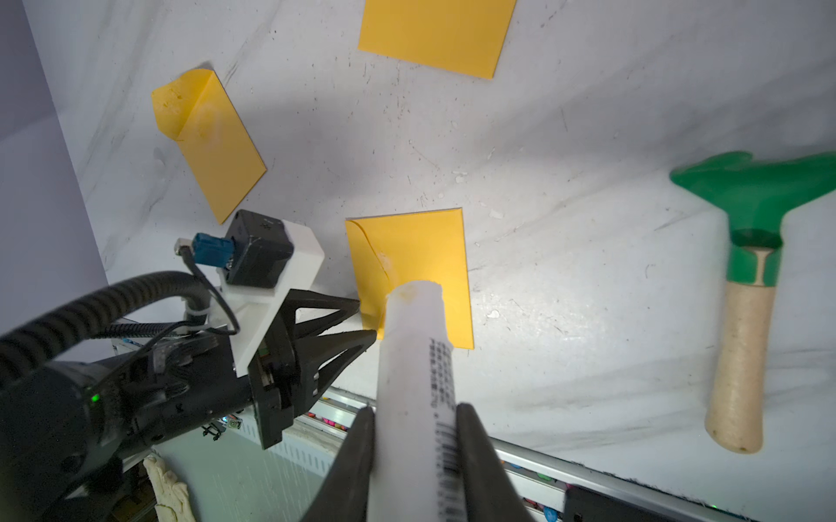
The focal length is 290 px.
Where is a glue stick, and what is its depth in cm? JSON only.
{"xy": [416, 490], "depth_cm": 6.4}
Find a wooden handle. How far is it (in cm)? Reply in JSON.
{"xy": [736, 410], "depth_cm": 15.8}
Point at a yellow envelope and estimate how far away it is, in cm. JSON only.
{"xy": [196, 113], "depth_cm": 32.7}
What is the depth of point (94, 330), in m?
0.087
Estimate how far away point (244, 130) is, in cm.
30.3
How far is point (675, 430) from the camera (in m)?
0.195
